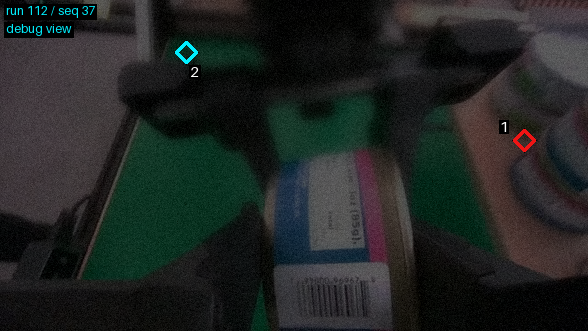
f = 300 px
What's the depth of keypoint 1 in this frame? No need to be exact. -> 290mm from the camera.
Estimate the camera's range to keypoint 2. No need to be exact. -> Approximately 525mm.
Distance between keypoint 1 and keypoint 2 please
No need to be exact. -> roughly 514mm
